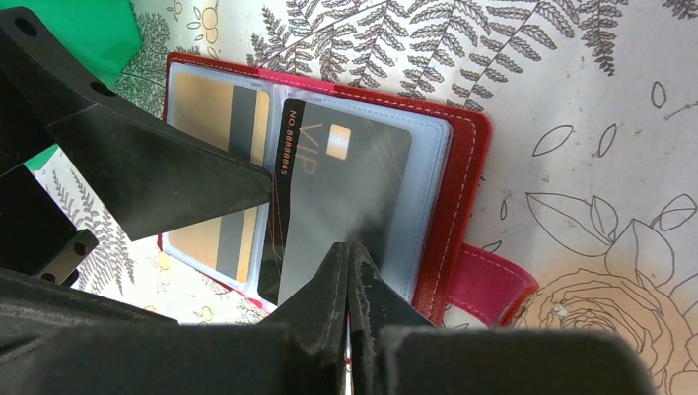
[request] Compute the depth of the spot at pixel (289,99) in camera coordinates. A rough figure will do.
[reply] The depth is 6 in.
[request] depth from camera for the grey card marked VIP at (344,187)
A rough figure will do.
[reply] About 6 in.
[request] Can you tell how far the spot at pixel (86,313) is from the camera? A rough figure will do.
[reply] Its depth is about 4 in.
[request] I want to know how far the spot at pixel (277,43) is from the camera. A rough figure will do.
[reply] Roughly 7 in from the viewpoint.
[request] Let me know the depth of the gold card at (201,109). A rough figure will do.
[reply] 7 in.
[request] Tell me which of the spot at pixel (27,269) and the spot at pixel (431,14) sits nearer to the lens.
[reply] The spot at pixel (431,14), by the look of it.
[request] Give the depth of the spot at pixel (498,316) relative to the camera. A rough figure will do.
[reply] 5 in, roughly.
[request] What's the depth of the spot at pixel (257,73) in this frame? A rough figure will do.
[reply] 7 in from the camera.
